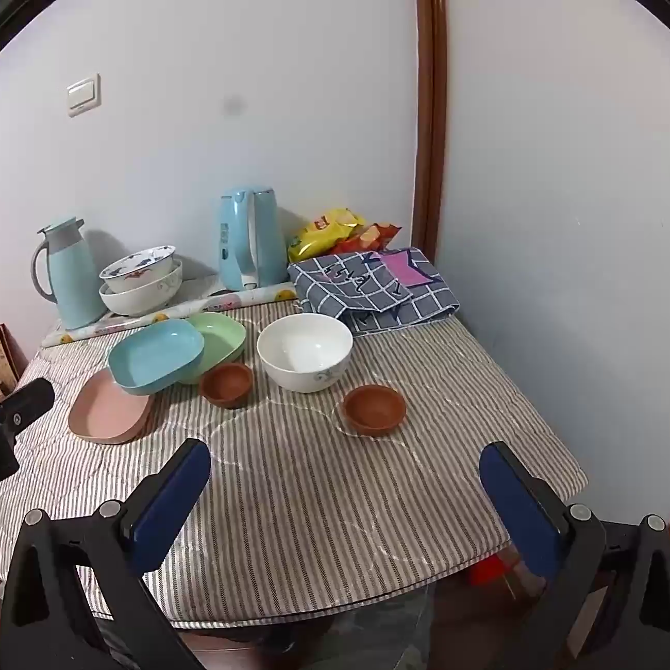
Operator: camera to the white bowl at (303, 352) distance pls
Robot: 17.5 inches
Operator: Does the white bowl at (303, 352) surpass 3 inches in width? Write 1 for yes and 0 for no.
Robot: 1
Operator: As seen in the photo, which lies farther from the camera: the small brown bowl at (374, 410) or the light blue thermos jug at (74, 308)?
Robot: the light blue thermos jug
